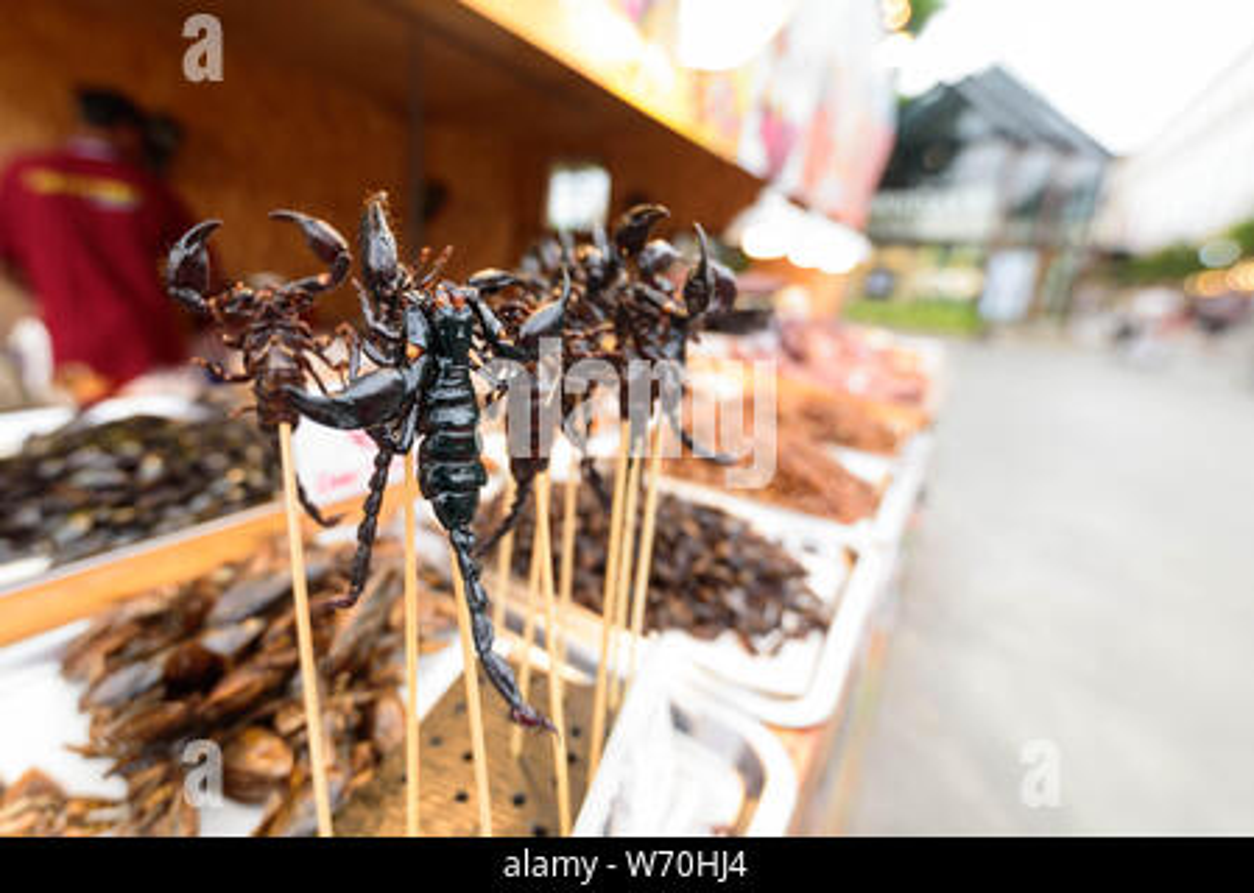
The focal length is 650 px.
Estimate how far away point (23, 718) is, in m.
0.301
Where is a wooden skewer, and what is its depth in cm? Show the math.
Position in the image: (305, 637)
Edges: (283, 422), (325, 835)
Size in pixels = √((325 - 283)² + (835 - 422)²) = 415 px
Real size ≈ 14.0 cm
Distance = focal length × real size / size in pixels = 650 × 14.0 / 415 = 21.9 cm
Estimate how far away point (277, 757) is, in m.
0.296
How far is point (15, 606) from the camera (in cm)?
32.9
